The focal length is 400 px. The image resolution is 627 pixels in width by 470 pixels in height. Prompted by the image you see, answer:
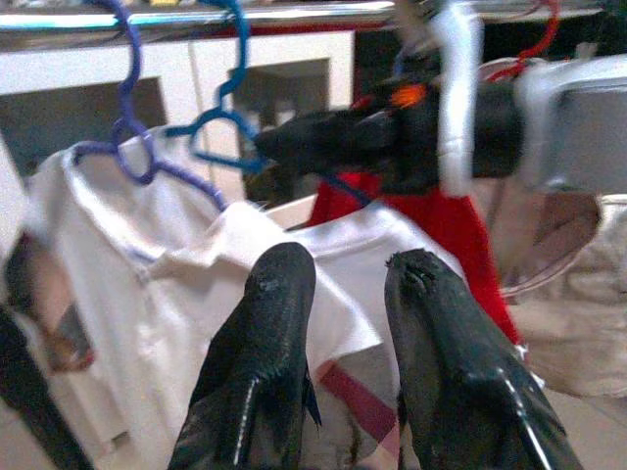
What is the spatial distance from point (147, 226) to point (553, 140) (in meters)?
0.245

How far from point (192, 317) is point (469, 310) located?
0.226 metres

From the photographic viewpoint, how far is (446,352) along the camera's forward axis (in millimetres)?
63

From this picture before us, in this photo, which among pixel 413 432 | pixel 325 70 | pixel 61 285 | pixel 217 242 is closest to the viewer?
pixel 413 432

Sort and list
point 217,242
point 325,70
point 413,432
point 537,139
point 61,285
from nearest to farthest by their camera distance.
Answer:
point 413,432 < point 537,139 < point 217,242 < point 61,285 < point 325,70

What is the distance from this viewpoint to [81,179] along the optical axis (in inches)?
10.73

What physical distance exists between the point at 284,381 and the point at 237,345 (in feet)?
0.033

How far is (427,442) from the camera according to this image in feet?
0.226

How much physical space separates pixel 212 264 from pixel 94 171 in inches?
4.62

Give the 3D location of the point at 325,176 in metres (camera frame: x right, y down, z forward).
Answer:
(0.005, -0.032, 0.226)

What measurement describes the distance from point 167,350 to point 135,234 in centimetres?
8.3

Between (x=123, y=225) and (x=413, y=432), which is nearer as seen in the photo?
(x=413, y=432)

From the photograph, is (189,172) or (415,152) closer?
(415,152)

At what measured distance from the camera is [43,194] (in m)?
0.285

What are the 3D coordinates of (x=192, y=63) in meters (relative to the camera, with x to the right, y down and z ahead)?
(-0.207, -0.285, 0.660)

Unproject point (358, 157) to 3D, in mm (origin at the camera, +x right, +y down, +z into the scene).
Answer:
(21, -39, 201)

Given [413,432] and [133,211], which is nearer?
[413,432]

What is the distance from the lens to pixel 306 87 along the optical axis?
2.886ft

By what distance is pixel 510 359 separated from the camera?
6.1 centimetres

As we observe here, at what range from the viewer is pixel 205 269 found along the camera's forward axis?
24.4cm

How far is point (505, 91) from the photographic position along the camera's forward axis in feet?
0.579

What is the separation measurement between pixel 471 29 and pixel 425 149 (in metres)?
0.053

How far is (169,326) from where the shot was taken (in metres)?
0.270
